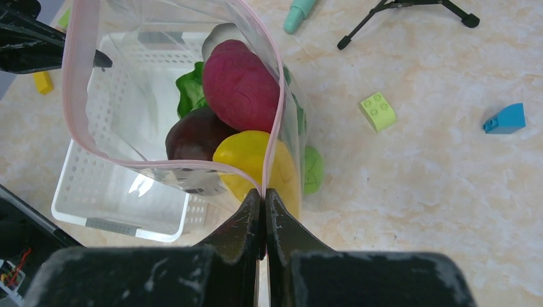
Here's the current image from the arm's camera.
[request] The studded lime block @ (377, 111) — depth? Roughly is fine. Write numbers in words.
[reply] Thirty-nine centimetres.
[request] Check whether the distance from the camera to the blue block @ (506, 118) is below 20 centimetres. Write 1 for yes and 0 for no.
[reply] 0
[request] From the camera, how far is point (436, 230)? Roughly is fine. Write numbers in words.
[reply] Thirty-six centimetres.
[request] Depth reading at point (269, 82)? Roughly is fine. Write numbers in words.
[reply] Eighteen centimetres.
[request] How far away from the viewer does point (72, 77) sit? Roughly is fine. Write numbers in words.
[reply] Sixteen centimetres.
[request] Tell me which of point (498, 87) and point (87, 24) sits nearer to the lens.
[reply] Point (87, 24).
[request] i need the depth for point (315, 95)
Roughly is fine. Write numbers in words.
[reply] Forty-four centimetres.
